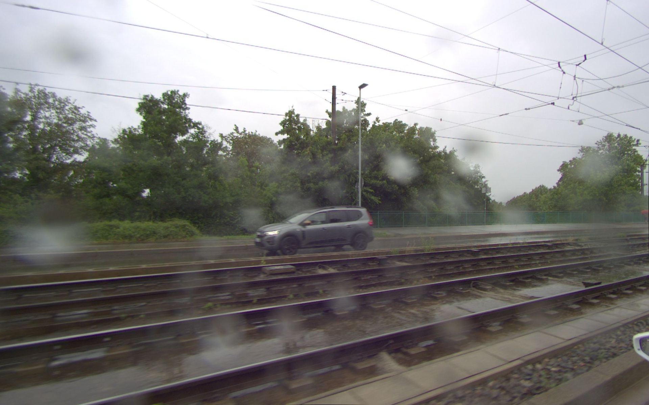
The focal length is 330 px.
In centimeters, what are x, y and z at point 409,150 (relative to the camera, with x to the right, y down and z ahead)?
(754, -480, 3056)

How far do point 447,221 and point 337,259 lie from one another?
946 inches

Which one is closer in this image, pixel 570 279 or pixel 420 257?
pixel 570 279

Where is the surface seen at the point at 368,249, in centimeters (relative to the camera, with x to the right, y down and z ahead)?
(131, 135, 1035)

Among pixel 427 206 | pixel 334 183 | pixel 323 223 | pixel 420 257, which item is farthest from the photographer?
pixel 427 206

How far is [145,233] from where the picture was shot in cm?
1385

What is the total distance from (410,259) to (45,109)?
3825 centimetres

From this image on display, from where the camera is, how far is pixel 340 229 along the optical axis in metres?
12.1

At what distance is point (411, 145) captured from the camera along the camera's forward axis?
2751 centimetres

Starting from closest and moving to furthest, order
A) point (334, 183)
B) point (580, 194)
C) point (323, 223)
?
1. point (323, 223)
2. point (334, 183)
3. point (580, 194)

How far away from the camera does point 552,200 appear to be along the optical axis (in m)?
49.9

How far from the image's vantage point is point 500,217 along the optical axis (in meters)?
33.3

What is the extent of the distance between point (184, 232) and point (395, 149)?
1590 centimetres

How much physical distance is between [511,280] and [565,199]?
44237 millimetres

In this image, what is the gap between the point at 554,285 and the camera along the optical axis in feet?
22.1

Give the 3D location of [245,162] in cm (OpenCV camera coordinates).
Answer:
(-844, -423, 3456)

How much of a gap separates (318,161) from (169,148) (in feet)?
33.1

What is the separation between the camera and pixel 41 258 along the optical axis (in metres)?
10.2

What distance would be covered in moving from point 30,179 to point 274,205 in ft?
87.3

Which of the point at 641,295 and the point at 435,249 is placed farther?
the point at 435,249

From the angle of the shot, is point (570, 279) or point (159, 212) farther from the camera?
point (159, 212)

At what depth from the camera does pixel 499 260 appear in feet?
31.9

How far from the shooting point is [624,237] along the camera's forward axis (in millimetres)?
17291
